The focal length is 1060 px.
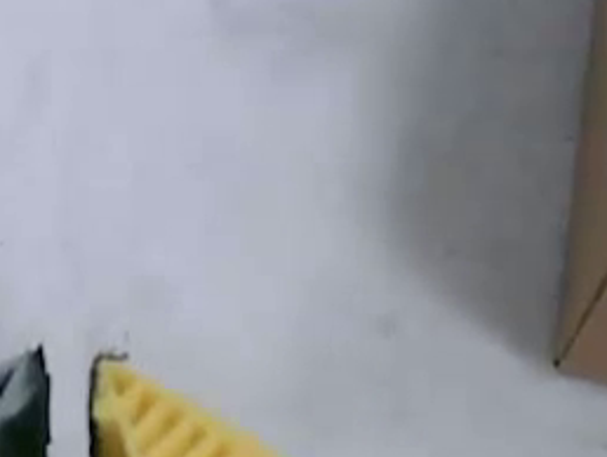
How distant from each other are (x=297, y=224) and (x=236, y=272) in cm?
1.6

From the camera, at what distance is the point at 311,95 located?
23.0 cm

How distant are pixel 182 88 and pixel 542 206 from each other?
77 millimetres

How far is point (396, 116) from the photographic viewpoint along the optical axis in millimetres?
229

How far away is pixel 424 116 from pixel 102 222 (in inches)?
2.84

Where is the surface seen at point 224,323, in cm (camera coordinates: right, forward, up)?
(-1.5, 19.9, -1.8)

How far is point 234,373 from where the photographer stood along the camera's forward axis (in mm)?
195

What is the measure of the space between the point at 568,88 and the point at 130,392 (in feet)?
0.478

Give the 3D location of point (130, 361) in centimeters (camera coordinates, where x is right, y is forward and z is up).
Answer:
(-3.1, 19.3, -2.4)

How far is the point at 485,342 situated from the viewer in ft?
0.667

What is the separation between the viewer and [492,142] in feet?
0.748

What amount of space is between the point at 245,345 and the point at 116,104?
0.062m

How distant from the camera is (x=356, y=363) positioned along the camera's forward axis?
0.198 meters

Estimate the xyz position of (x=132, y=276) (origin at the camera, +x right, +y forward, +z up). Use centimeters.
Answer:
(-3.3, 20.3, -0.9)

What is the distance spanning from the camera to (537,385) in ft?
0.657

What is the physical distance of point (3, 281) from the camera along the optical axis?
19.9cm

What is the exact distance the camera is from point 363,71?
235 mm

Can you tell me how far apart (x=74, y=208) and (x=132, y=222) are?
0.012 meters
